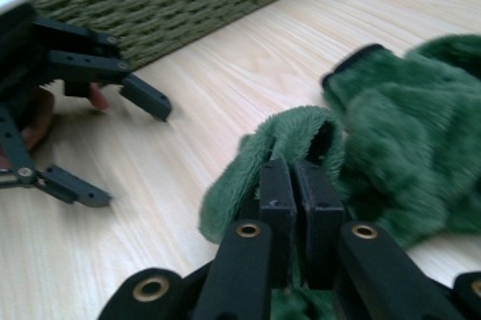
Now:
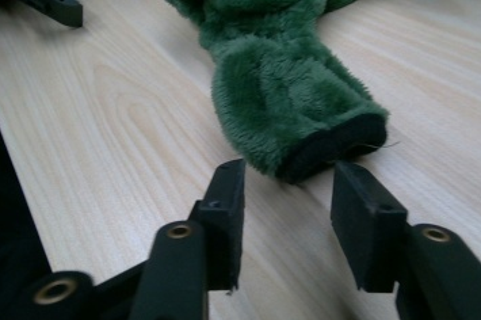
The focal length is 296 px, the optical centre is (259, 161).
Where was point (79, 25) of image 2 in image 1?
[106, 205]
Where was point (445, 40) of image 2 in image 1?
out of view
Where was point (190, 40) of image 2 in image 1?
hidden
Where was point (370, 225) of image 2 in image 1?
on the gripper
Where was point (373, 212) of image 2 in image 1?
on the gripper
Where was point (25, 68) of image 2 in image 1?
[40, 256]
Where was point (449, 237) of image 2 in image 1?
on the gripper
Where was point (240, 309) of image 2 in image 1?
out of view
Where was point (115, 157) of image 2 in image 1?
out of view
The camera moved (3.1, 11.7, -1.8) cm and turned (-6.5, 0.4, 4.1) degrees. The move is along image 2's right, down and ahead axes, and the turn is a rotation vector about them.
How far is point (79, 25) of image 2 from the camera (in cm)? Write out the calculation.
Match in image 1: (106, 205)
Lens distortion: small
Without the rotation = (106, 205) rotated by (6.5, -0.4, -4.1) degrees = (108, 182)
Shift in y = 182 - 25 = 157 px
Pixels from centre = 182 - 161 = 21 px
Depth = (focal length * move down - pixels from centre * move ahead) / shift = (296 * 11.7 - 21 * (-1.8)) / 157 = (3463.2 - (-37.8)) / 157 = 3501 / 157 = 22.3 cm
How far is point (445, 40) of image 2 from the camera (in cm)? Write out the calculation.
Match in image 1: out of view, so can't triangulate
Depth: about 15.3 cm
